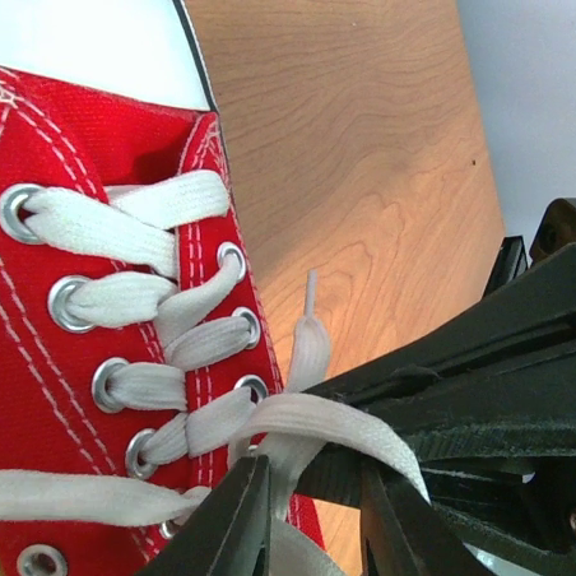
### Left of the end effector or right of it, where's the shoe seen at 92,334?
left

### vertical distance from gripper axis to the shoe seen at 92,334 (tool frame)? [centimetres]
up 3.1

